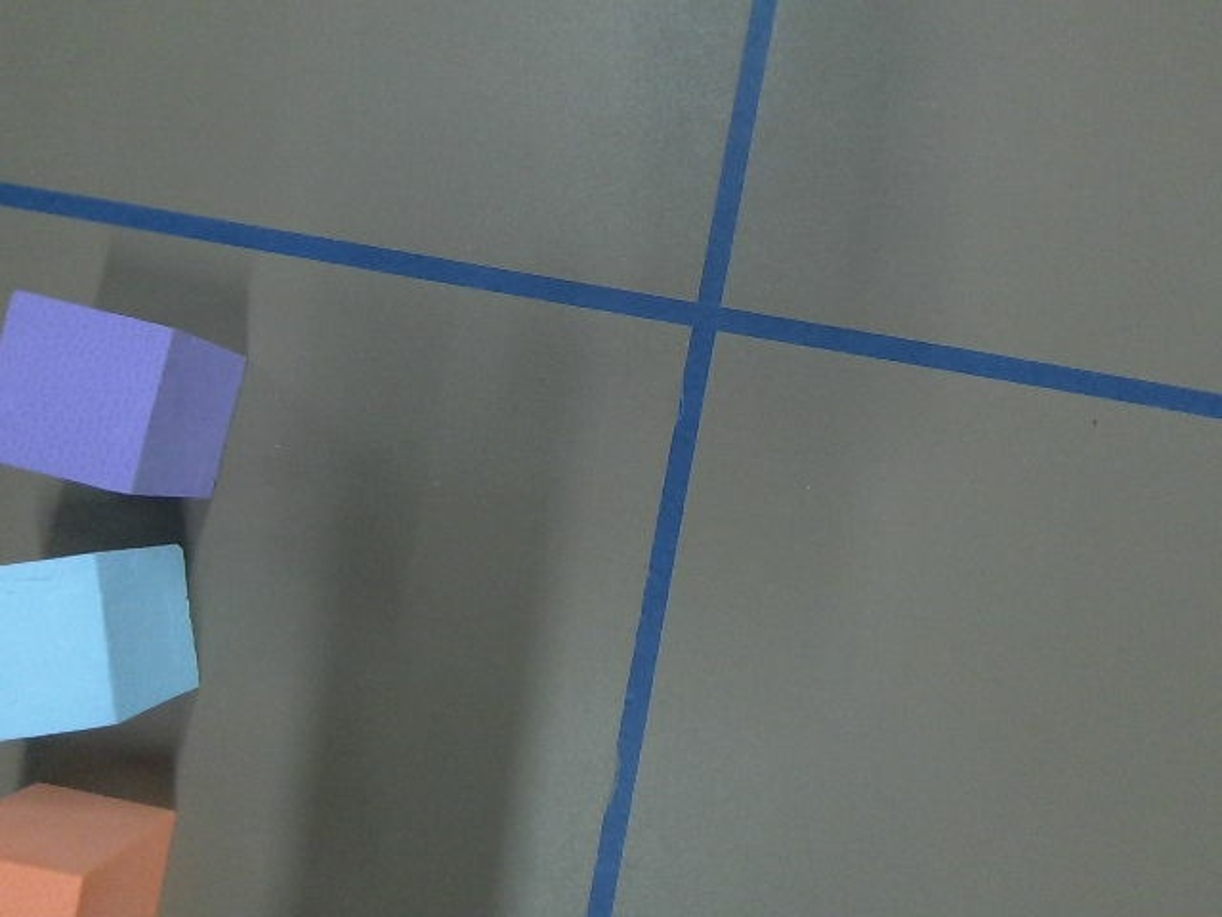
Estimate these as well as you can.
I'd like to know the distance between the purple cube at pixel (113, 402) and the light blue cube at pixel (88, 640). Approximately 3.2 inches.
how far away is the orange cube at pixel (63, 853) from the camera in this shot The orange cube at pixel (63, 853) sits about 12.3 inches away.
